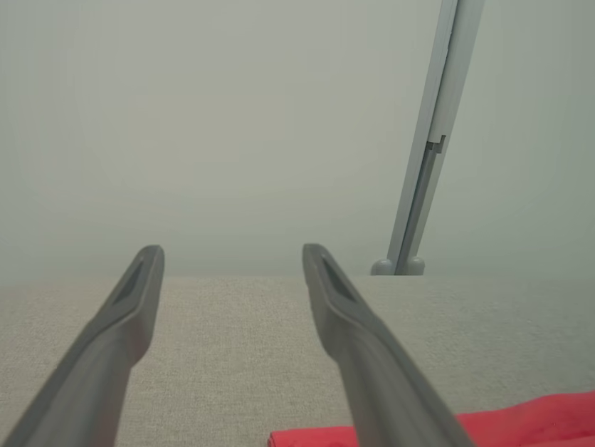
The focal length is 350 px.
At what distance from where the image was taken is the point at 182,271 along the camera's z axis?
0.681m

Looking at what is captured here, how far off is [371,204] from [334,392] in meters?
0.504

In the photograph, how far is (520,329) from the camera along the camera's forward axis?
381 millimetres

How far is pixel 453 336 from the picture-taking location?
35.5 cm

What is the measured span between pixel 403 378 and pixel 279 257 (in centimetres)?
66.4

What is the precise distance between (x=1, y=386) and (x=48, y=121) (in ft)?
1.515

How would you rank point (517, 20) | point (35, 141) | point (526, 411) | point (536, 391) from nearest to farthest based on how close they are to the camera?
point (526, 411), point (536, 391), point (35, 141), point (517, 20)

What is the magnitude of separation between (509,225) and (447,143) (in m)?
0.251

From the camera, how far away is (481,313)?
15.90 inches

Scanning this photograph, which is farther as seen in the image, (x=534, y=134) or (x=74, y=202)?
(x=534, y=134)

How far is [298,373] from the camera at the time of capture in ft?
0.936

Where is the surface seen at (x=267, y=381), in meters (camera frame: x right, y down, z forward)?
(-0.023, 0.126, 0.274)

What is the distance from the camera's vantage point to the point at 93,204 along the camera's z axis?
1.951 ft

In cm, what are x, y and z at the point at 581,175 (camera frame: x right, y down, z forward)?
(58.7, -10.0, 80.5)

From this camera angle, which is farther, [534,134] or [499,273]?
[499,273]

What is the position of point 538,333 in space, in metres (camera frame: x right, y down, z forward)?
(0.238, 0.110, 0.378)

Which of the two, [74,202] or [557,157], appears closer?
[74,202]

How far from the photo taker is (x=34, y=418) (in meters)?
0.049

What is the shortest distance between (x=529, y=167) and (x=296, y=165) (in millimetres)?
480

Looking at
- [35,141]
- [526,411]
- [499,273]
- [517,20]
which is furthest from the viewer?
[499,273]

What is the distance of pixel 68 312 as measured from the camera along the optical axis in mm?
329

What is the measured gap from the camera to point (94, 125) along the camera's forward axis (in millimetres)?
549

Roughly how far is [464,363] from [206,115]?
51.0cm
